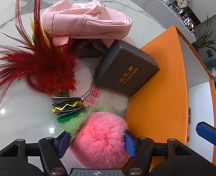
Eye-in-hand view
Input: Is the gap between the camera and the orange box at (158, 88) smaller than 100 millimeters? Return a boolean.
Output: false
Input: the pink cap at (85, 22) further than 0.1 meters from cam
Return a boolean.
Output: true
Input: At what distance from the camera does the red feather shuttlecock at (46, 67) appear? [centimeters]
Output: 14.2 centimeters
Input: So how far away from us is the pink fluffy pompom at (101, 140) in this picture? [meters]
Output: 0.123 meters
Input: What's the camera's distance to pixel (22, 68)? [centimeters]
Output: 14.1 centimeters
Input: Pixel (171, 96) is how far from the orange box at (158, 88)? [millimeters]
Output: 31 millimeters
